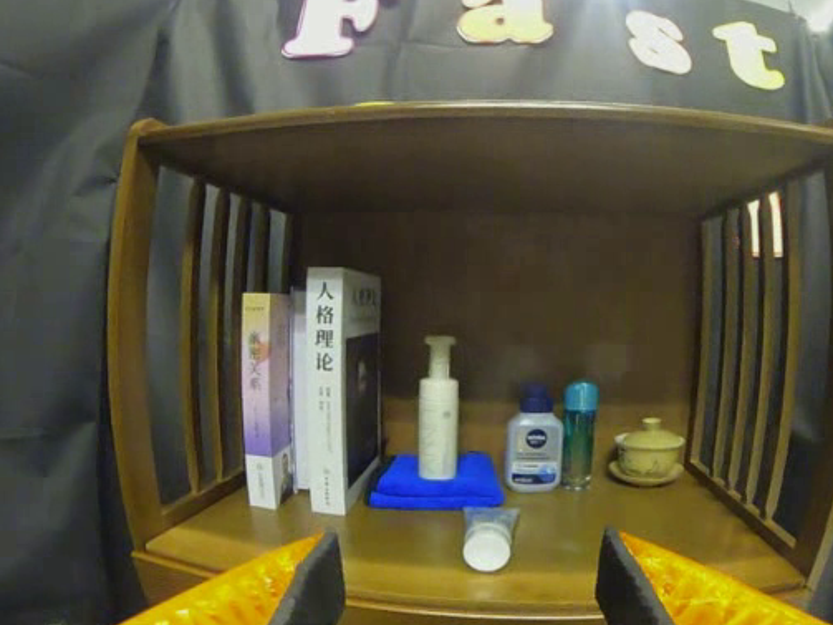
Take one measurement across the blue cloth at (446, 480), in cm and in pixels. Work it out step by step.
Real span ~ 13.0 cm
Opposite edges: (375, 484), (498, 478)
Apparent span = sqrt((498 - 375)**2 + (484 - 478)**2) = 123 px
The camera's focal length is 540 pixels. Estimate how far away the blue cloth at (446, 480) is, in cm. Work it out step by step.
Distance = focal length * real span / apparent span = 540 * 13.0 / 123 = 57.1 cm
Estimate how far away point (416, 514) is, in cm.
50.5
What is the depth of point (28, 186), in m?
0.715
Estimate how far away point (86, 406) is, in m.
0.767
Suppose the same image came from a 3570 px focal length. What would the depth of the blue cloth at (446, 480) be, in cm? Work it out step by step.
Distance = focal length * real span / apparent span = 3570 * 13.0 / 123 = 377.3 cm
